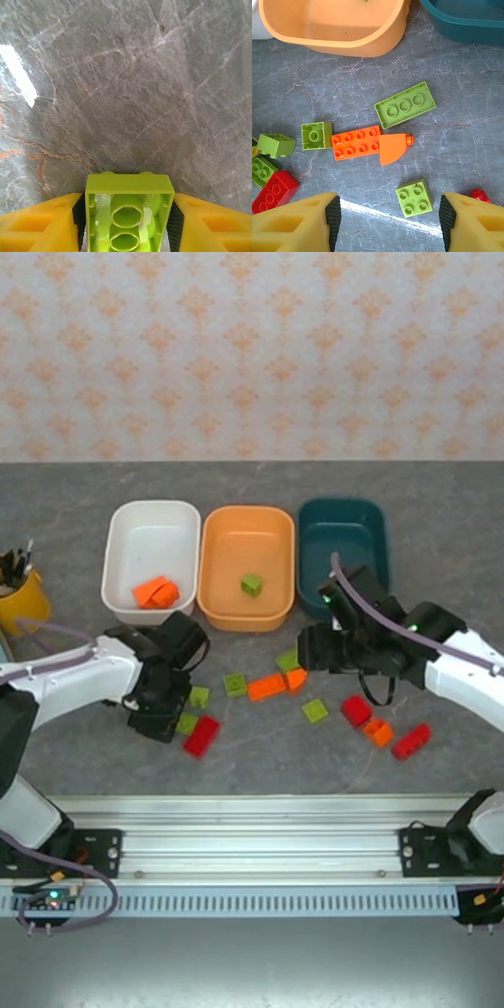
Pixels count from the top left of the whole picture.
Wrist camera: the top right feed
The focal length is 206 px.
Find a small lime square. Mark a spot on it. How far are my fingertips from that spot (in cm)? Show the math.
Where the fingertips would meet: pixel (389, 201), depth ≈ 9.3 cm
Small lime square: pixel (415, 197), depth ≈ 21.5 cm
Ahead = object depth - fingertip depth = 21.5 - 9.3 = 12.2 cm
Right of the fingertips ≈ 2.7 cm
Down from the fingertips ≈ 4.2 cm
Straight-line distance = sqrt(ahead^2 + right^2 + down^2) = sqrt(12.2^2 + 2.7^2 + 4.2^2) = 13.2 cm
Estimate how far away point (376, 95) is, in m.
0.250
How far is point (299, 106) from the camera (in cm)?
28.0
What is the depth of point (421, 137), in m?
0.234
